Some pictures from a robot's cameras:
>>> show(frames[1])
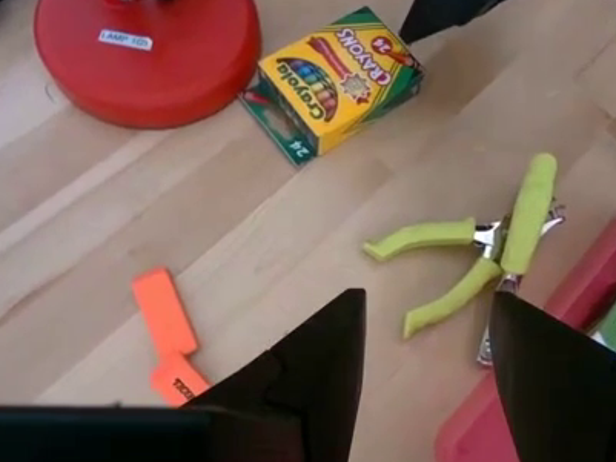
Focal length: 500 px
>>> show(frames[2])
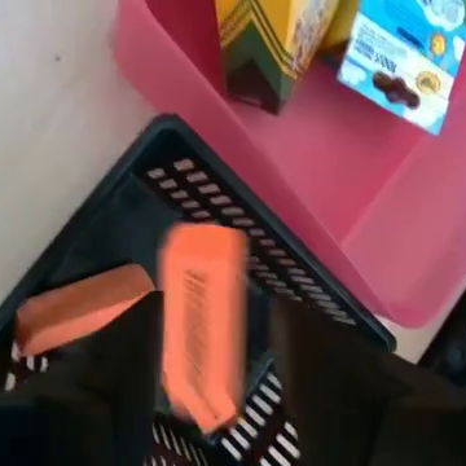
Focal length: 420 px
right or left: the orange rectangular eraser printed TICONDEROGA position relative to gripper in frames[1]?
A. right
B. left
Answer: B. left
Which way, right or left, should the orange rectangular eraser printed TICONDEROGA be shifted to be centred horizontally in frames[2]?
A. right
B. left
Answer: A. right
